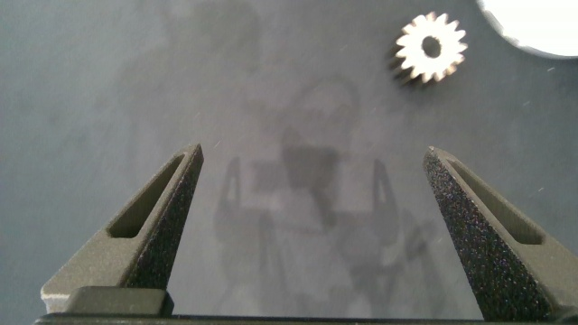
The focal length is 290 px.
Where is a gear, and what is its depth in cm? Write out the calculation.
Pixel: (428, 64)
Endpoints: (404, 70), (457, 25)
Span in the image = √((457 - 404)² + (70 - 25)²) = 70 px
True span ≈ 4.5 cm
Depth = focal length × true span / span in the image = 290 × 4.5 / 70 = 18.6 cm
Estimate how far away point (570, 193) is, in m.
0.213
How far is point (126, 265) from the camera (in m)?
0.068
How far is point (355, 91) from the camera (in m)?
0.208
